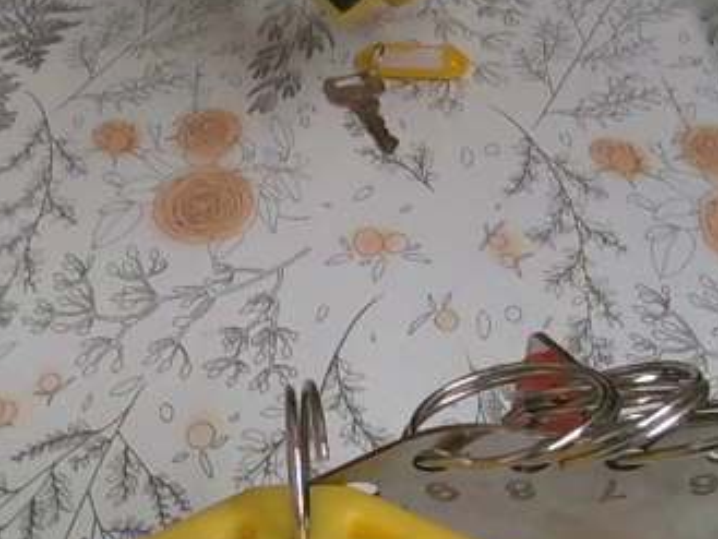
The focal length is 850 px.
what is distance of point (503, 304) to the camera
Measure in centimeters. About 29.6 centimeters.
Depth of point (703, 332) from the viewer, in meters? Somewhere near 0.291 meters.
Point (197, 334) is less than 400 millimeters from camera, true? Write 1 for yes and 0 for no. 1
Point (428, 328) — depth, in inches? The depth is 11.4 inches.
